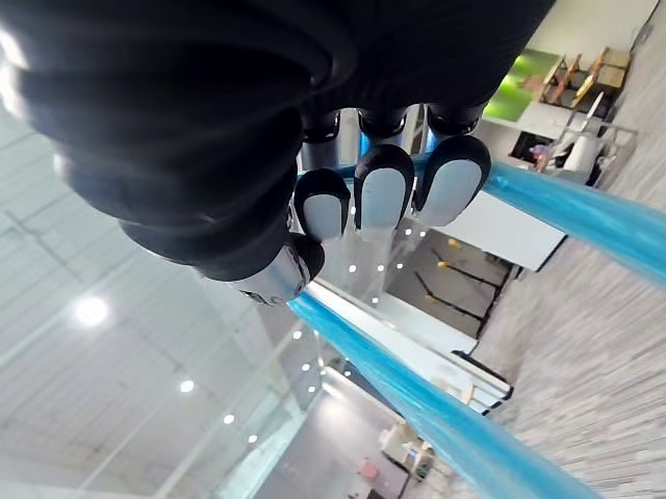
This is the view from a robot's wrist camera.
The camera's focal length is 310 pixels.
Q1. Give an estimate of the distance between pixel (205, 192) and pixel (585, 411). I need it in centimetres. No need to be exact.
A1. approximately 236 centimetres

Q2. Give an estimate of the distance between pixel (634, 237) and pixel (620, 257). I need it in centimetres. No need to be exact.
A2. approximately 1 centimetre

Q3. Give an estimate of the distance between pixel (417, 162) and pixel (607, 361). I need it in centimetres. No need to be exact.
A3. approximately 231 centimetres

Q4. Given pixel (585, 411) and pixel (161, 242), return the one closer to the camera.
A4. pixel (161, 242)

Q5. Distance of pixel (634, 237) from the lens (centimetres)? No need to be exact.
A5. approximately 8 centimetres

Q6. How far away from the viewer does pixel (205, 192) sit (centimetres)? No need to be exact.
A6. approximately 6 centimetres

